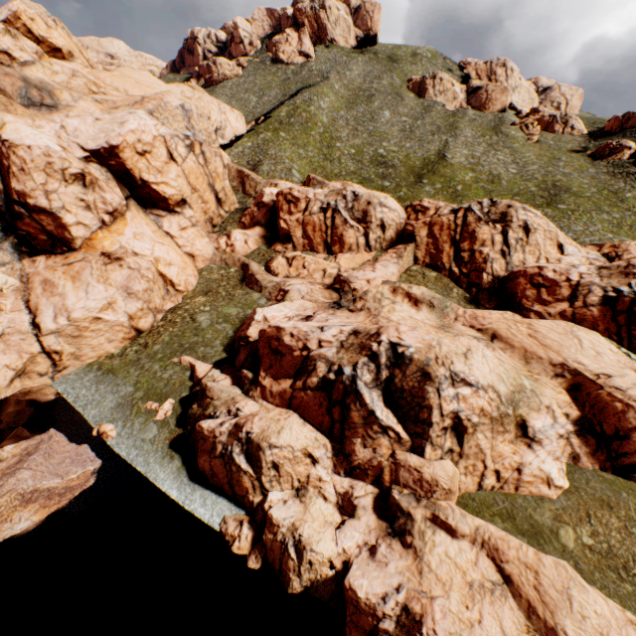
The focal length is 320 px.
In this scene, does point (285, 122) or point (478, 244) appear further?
point (285, 122)

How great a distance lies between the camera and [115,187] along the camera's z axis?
3362cm

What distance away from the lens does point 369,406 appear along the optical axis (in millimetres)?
18703

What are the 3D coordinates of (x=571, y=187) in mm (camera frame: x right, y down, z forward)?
(42068, -21651, 52688)

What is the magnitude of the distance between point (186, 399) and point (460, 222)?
3459 centimetres

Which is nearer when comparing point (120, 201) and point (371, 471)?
point (371, 471)

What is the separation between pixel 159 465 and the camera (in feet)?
68.7

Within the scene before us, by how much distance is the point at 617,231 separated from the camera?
4262cm

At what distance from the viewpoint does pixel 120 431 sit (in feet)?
75.3

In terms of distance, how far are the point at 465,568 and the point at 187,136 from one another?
47.7 m

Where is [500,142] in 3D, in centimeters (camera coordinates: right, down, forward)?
(3767, -3623, 6569)

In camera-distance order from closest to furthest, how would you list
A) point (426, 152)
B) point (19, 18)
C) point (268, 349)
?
point (268, 349)
point (19, 18)
point (426, 152)

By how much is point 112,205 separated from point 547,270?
143 feet

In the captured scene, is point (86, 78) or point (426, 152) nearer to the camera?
point (86, 78)

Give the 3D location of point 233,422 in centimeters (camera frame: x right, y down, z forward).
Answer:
(-543, 670, 2031)

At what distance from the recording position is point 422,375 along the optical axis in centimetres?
1880

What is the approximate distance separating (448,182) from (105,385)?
187 feet

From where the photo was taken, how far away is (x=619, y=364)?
23.5 metres

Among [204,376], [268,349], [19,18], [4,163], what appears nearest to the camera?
[268,349]

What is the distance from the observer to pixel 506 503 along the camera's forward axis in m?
18.5

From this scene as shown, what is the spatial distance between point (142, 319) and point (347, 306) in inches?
773

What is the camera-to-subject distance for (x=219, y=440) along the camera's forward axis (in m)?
19.6

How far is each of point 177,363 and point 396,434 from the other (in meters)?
19.1
